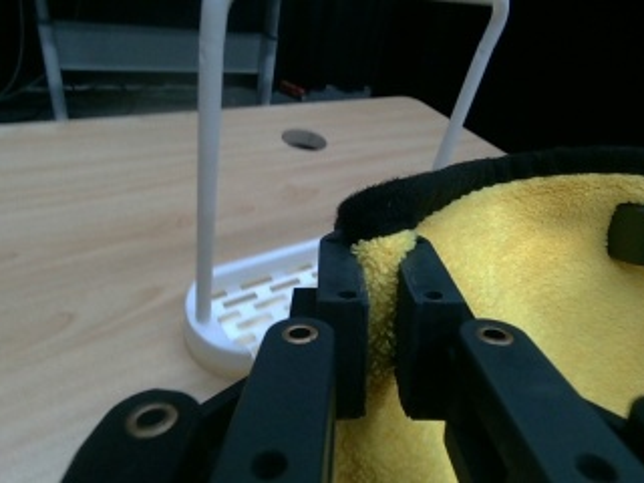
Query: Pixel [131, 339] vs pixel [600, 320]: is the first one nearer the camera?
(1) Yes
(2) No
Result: 2
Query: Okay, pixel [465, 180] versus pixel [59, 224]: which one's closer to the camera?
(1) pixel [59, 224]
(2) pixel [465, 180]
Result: 2
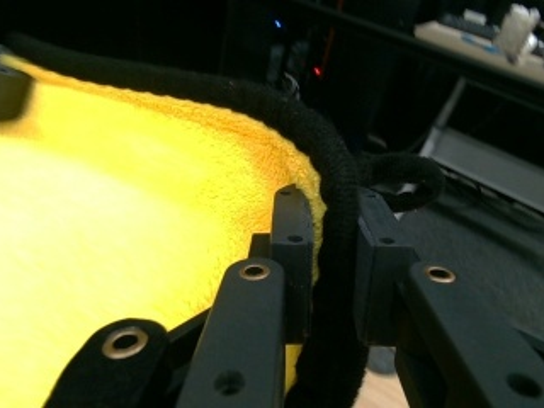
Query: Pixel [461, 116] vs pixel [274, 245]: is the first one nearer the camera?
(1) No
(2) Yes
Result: 1
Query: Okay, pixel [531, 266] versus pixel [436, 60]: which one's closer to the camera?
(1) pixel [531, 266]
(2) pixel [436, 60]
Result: 2
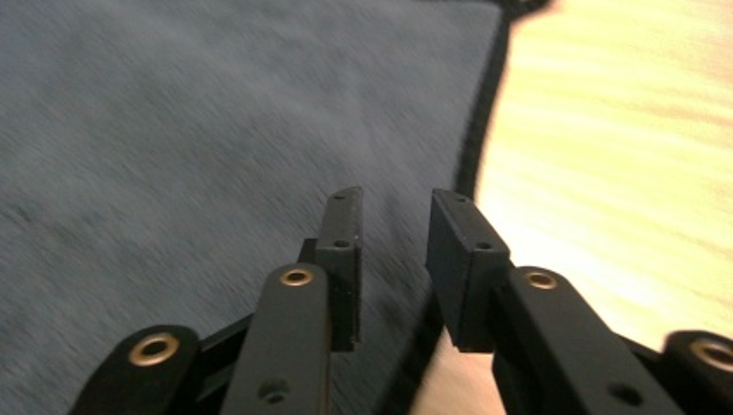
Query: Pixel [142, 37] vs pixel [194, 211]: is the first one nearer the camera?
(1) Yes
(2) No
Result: 2
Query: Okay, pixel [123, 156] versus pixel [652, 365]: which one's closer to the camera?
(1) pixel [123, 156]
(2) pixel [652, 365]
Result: 2
